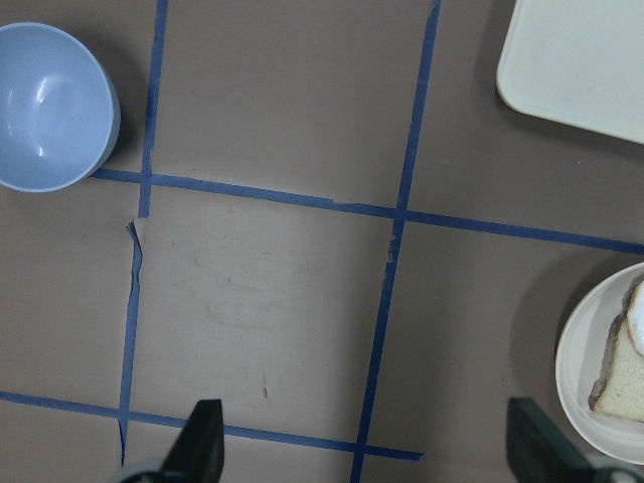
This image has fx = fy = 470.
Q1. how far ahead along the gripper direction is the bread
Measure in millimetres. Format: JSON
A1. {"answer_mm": 267}

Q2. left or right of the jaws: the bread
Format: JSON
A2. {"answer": "right"}

